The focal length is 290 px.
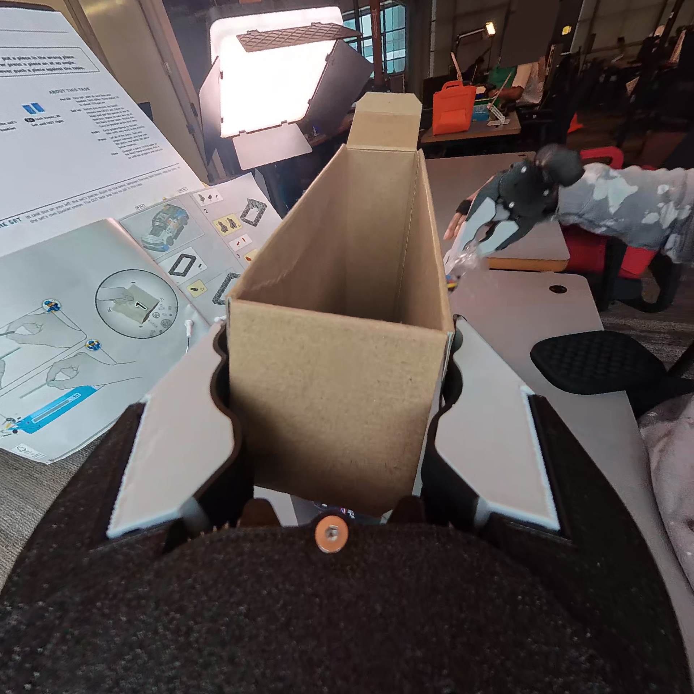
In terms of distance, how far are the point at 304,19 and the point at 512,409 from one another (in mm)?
626

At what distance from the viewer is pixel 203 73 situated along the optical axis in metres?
4.00

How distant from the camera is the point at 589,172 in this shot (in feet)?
1.43

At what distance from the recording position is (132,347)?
353mm

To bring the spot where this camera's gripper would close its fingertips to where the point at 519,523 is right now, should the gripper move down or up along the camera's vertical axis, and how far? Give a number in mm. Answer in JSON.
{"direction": "down", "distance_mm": 49}

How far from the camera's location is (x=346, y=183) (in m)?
0.28

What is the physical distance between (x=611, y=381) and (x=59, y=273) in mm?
757

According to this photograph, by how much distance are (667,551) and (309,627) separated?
495 millimetres

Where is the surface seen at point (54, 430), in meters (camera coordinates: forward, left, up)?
(0.310, 0.311, -0.089)

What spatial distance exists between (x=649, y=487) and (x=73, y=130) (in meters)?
0.84

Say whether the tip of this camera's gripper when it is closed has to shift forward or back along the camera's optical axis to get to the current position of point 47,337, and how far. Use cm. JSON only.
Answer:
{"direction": "forward", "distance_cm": 14.7}

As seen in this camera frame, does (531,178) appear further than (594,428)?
No

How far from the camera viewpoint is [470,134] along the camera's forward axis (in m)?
2.32

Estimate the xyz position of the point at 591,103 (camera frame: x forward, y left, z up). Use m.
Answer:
(4.182, -3.517, 3.502)

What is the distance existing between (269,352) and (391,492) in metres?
0.07

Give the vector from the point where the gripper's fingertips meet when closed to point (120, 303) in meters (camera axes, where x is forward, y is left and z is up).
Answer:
(0.195, 0.270, 0.038)

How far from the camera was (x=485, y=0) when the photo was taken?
4564 mm

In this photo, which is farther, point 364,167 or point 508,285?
point 508,285

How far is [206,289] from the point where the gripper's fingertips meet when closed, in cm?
35.0

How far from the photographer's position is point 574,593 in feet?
0.16

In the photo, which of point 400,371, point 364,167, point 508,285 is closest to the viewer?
point 400,371

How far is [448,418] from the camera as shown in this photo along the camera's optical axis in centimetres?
8.0

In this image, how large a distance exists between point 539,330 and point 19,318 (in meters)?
0.78

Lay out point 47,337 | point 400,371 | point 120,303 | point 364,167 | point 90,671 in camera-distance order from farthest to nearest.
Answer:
1. point 120,303
2. point 47,337
3. point 364,167
4. point 400,371
5. point 90,671

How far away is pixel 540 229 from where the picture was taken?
2.791 ft

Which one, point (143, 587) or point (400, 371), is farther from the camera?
point (400, 371)

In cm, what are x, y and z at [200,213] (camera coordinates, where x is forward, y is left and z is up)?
(43.4, 21.9, 19.9)
